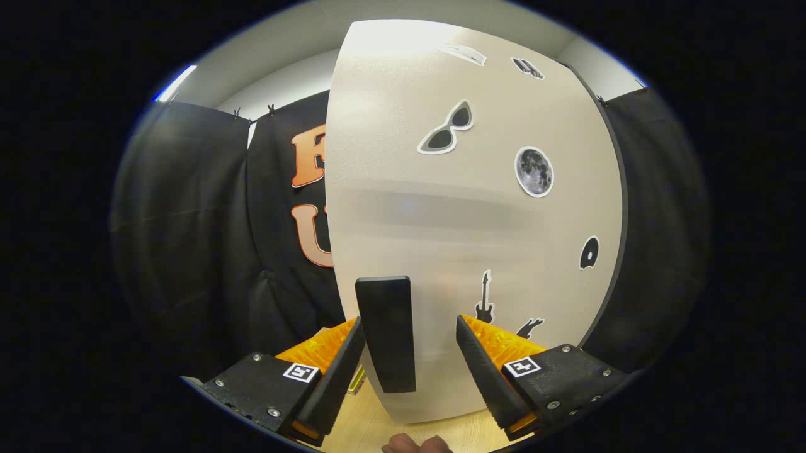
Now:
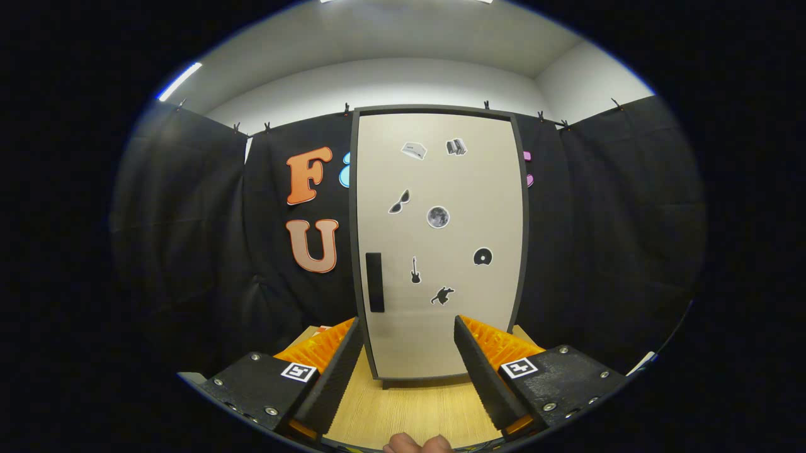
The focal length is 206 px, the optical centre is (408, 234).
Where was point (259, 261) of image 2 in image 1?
[265, 256]
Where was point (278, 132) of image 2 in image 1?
[283, 112]
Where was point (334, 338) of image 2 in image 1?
on the gripper
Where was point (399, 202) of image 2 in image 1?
[444, 136]
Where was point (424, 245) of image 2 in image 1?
[504, 229]
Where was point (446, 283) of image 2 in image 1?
[537, 306]
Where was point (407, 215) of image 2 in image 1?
[463, 162]
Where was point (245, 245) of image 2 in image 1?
[249, 237]
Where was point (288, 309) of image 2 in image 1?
[300, 311]
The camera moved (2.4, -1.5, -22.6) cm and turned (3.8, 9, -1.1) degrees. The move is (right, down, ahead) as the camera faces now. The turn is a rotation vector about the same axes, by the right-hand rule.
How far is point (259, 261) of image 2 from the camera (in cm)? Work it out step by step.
Same point in image 1: (265, 256)
Lens distortion: too large to triangulate
Estimated depth ≈ 87.1 cm
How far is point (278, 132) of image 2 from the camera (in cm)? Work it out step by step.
Same point in image 1: (283, 112)
Lens distortion: too large to triangulate
Estimated depth ≈ 87.3 cm
